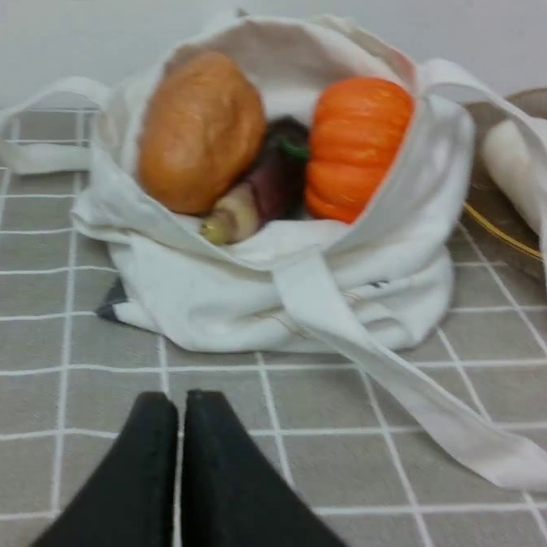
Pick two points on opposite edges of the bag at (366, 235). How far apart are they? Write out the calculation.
Actual size ~ 15.8 cm
Edge pixels: (316, 352), (443, 60)
Size in the image = sqrt((443 - 316)**2 + (352 - 60)**2) = 318 px
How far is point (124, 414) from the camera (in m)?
0.33
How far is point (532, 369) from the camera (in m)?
0.35
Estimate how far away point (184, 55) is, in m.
0.42
